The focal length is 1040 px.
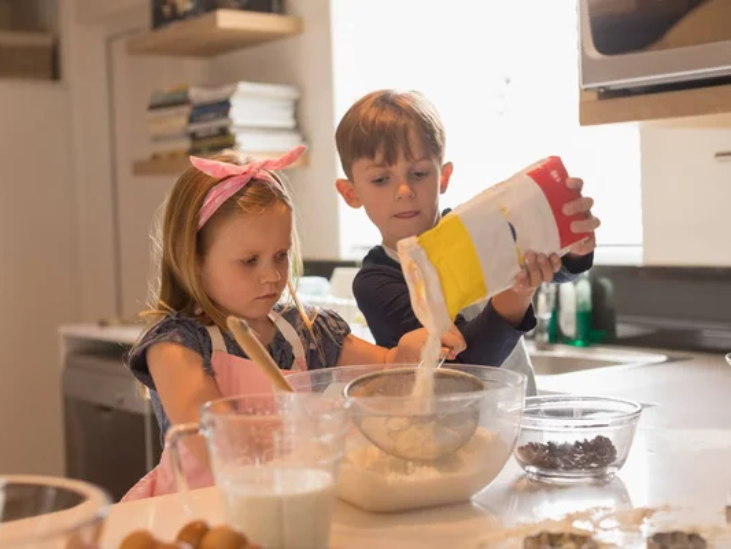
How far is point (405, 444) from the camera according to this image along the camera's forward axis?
101 cm

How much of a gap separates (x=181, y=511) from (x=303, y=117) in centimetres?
231

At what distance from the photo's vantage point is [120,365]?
2956mm

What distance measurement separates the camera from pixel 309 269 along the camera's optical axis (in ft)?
10.7

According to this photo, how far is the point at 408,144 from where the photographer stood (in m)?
1.61

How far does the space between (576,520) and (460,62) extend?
2235mm

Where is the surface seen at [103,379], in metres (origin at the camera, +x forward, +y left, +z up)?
(3.02, 0.76, -0.30)

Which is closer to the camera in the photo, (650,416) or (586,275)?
(650,416)

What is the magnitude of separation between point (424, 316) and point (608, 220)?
168 centimetres

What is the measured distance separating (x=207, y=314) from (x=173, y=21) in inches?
80.6

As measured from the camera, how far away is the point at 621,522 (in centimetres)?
97

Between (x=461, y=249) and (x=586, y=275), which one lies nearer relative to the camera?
(x=461, y=249)

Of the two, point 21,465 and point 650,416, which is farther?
point 21,465

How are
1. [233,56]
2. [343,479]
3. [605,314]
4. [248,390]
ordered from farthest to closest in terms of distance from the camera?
[233,56]
[605,314]
[248,390]
[343,479]

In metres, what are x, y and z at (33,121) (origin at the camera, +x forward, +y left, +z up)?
(4.01, 1.27, 0.59)

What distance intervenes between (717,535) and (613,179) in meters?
1.82

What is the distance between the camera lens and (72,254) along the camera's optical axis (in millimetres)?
4166

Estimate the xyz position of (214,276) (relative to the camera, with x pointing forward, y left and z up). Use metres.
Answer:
(1.46, 0.21, 0.00)

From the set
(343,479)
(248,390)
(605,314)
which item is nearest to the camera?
(343,479)

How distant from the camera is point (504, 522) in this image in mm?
981

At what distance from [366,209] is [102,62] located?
2.84m

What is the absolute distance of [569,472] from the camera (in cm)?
113

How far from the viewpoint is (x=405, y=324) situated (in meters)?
1.65
